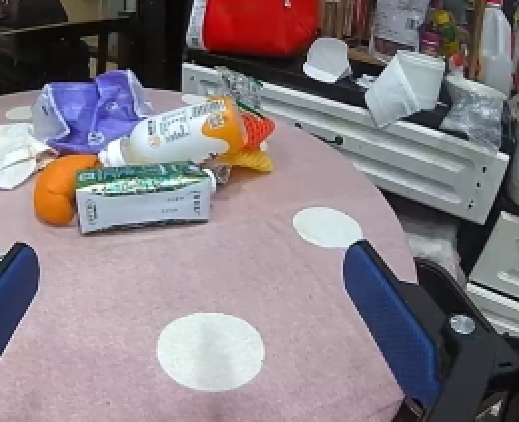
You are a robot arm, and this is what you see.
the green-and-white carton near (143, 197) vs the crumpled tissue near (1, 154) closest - the green-and-white carton
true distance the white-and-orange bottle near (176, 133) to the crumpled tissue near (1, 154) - 22.5 cm
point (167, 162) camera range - 35.3 cm
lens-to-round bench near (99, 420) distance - 18.2 cm
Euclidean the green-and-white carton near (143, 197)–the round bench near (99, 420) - 19.2 cm
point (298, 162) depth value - 49.4 cm
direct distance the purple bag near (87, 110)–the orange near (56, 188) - 14.0 cm
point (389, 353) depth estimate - 9.0 cm
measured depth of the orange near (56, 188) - 30.6 cm
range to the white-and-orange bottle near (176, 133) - 34.7 cm
